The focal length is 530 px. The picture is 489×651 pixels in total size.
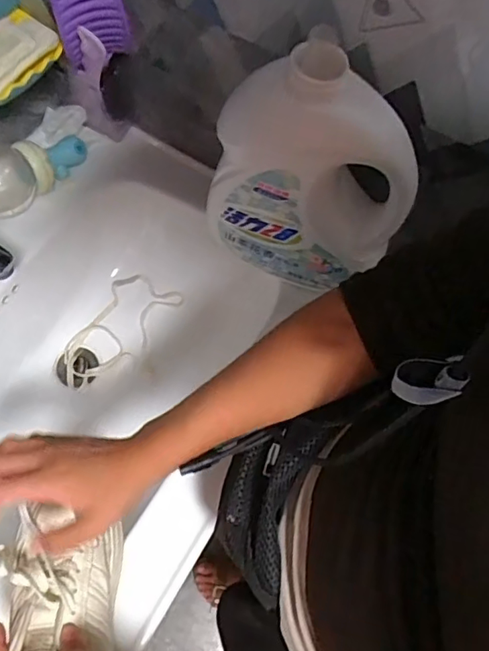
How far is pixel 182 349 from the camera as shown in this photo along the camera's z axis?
2.462 feet

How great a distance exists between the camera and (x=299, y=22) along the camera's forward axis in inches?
18.34

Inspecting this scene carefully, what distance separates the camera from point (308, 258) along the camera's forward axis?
572 millimetres

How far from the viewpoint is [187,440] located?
40.8 centimetres

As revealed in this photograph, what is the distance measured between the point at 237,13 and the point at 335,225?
0.721ft

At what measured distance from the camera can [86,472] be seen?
0.399 meters

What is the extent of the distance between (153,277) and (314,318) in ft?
1.334

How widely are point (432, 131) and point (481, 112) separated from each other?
0.143 feet

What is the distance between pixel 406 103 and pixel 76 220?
1.434 feet

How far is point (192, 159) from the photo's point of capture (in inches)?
27.30

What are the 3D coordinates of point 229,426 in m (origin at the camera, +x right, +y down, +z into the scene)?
(-0.012, 0.078, 0.409)

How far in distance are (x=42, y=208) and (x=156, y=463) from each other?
415mm

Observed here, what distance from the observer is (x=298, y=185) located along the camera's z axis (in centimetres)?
48.1

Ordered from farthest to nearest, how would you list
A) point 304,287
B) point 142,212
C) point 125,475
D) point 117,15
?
point 142,212 > point 304,287 > point 117,15 > point 125,475

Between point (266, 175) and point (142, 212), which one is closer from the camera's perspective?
point (266, 175)

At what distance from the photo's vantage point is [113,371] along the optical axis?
2.365 feet

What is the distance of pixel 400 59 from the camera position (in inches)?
17.52

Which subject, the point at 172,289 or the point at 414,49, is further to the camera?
the point at 172,289

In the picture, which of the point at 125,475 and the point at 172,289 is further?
the point at 172,289

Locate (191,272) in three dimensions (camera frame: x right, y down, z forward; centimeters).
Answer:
(-7.5, -7.5, 73.5)

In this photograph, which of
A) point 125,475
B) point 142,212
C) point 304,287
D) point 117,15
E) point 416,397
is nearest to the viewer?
point 416,397

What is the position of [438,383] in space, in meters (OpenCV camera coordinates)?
(0.092, 0.028, 0.255)
